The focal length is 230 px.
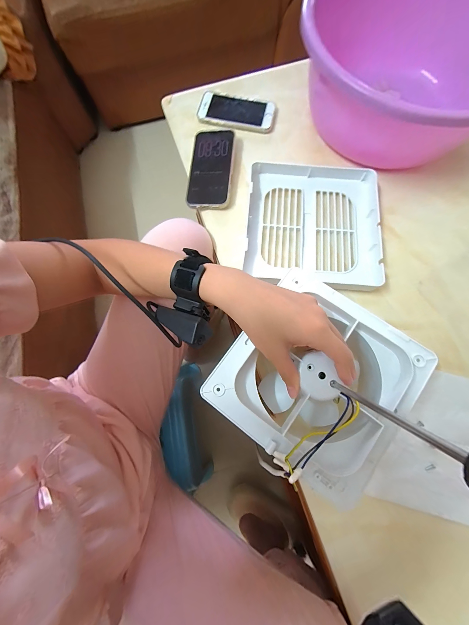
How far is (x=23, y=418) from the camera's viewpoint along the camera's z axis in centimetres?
22.1

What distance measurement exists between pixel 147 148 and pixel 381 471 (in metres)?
1.344

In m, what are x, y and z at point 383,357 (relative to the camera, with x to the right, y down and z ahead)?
(0.170, 0.051, 0.268)

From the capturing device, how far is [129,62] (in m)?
0.787

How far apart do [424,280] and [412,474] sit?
0.886ft

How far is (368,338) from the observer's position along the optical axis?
27.1 centimetres

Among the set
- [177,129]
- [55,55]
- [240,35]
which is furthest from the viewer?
[240,35]

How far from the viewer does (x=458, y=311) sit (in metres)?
0.356

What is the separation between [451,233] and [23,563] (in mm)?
622

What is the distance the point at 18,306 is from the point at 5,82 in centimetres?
74.6

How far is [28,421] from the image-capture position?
0.741 ft

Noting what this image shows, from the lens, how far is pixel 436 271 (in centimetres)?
36.4

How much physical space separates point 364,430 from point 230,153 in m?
0.441

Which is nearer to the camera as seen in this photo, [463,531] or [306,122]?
[463,531]

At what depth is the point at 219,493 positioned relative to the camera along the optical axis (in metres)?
0.636

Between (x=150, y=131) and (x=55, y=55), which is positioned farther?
(x=150, y=131)

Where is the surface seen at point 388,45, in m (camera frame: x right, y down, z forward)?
(0.273, -0.475, 0.417)

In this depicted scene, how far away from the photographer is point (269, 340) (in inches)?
8.79

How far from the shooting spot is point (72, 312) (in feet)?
2.161

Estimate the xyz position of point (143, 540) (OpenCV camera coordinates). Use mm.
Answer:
(-130, 326, 335)

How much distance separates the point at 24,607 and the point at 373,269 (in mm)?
470

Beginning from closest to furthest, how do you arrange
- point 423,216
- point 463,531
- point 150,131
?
point 463,531
point 423,216
point 150,131

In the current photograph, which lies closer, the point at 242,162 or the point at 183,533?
the point at 183,533
